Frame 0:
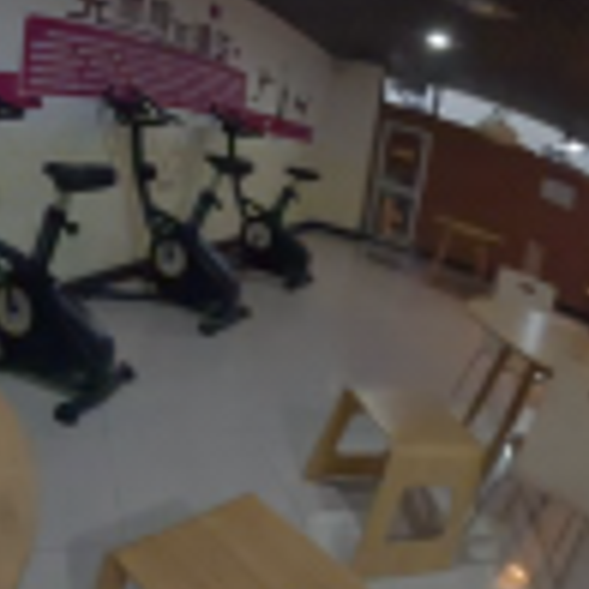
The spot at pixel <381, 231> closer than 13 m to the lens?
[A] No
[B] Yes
B
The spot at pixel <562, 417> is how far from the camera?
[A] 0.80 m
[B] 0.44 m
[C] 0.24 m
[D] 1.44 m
D
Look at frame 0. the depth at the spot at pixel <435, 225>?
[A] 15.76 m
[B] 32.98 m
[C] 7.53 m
C
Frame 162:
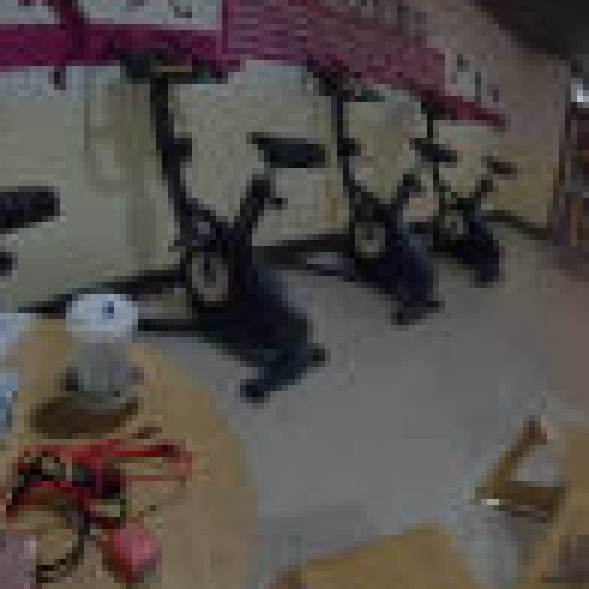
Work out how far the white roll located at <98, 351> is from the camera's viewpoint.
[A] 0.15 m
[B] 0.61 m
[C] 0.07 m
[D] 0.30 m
B
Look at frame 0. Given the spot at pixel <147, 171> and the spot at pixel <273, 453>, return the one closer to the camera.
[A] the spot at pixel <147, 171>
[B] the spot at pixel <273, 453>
B
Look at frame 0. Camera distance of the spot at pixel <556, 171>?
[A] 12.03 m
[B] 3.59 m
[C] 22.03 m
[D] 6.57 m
D
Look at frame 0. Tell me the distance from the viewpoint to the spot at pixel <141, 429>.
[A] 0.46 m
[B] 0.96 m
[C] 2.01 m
C
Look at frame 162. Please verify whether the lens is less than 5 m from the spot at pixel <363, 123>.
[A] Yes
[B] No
A
